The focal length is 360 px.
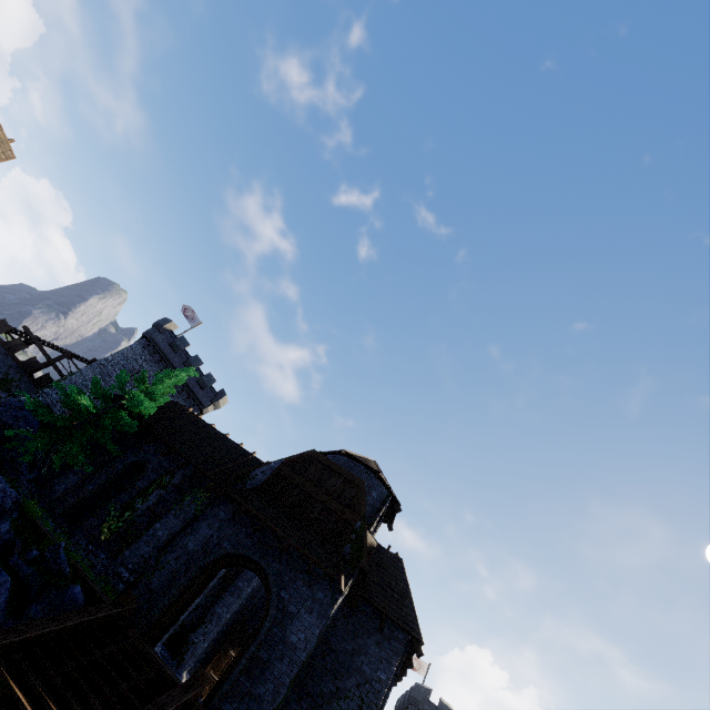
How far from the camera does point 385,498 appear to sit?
20.6 m

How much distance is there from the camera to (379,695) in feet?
43.3

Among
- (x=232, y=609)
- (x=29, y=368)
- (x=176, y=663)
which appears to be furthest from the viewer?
(x=29, y=368)

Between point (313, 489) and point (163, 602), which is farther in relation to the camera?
point (313, 489)

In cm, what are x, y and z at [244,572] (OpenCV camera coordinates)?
(-634, 1252, 2039)

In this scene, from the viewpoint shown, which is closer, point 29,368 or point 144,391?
point 144,391

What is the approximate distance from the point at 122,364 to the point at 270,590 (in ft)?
106

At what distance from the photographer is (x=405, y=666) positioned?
15703 millimetres

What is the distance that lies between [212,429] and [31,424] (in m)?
8.92

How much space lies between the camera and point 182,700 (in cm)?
822

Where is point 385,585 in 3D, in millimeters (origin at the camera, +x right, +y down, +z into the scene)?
(1392, 10507, 16203)

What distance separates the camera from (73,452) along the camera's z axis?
16547 millimetres

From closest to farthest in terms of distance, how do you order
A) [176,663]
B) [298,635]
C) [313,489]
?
[298,635], [313,489], [176,663]

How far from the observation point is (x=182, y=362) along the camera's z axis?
39.8m

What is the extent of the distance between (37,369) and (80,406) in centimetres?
2585

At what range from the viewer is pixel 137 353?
3744cm

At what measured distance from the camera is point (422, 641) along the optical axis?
1406 centimetres

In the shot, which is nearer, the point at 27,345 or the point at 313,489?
the point at 313,489

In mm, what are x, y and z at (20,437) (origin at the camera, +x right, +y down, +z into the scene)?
(-14781, 3652, 15688)

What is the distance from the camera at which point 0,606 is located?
26.0 ft

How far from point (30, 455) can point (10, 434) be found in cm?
118

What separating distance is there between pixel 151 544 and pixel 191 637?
19.8ft

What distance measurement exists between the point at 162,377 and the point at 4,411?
21.6 ft
